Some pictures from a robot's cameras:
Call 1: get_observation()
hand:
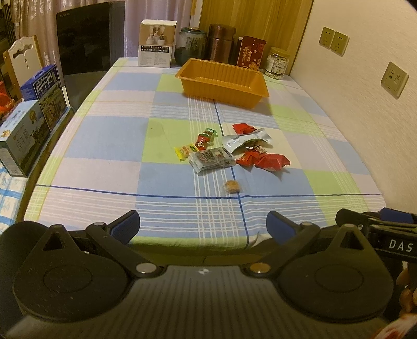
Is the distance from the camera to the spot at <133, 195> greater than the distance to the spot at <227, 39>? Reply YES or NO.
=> NO
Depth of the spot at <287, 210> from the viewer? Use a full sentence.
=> The spot at <287, 210> appears at a camera distance of 0.330 m.
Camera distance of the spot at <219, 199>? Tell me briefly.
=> The spot at <219, 199> sits 0.333 m from the camera.
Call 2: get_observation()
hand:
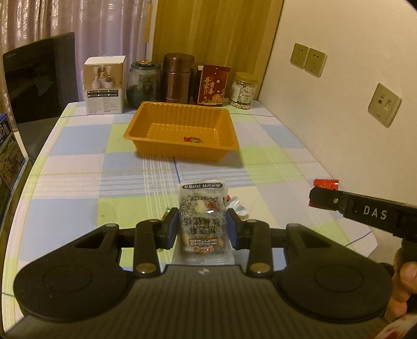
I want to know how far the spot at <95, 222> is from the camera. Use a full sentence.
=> Seen from the camera, the spot at <95, 222> lies at a depth of 0.314 m.
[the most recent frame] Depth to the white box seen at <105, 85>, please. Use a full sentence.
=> The white box seen at <105, 85> sits 0.532 m from the camera.
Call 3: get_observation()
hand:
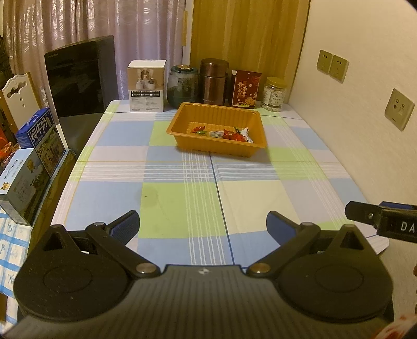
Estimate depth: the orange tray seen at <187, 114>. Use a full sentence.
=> The depth of the orange tray seen at <187, 114> is 0.672 m.
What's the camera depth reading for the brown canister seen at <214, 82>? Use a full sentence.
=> The photo places the brown canister seen at <214, 82> at a depth of 0.706 m.
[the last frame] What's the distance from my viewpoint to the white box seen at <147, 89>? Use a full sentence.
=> The white box seen at <147, 89> sits 0.656 m from the camera.
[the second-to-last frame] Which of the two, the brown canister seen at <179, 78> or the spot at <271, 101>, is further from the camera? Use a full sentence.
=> Comparing how far the brown canister seen at <179, 78> and the spot at <271, 101> are from the camera, the farther is the spot at <271, 101>.
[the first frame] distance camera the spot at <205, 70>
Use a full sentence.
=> Seen from the camera, the spot at <205, 70> lies at a depth of 0.658 m.
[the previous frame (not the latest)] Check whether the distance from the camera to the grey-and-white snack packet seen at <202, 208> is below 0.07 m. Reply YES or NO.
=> NO
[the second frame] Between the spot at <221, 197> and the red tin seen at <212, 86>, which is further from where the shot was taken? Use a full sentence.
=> Comparing the spot at <221, 197> and the red tin seen at <212, 86>, the more distant object is the red tin seen at <212, 86>.
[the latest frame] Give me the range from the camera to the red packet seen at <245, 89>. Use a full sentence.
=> The photo places the red packet seen at <245, 89> at a depth of 0.744 m.
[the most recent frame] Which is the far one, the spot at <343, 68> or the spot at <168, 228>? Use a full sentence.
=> Of the spot at <343, 68> and the spot at <168, 228>, the more distant from the viewpoint is the spot at <343, 68>.
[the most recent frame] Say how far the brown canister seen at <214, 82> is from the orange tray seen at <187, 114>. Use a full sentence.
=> The distance separating the brown canister seen at <214, 82> and the orange tray seen at <187, 114> is roughly 0.174 m.
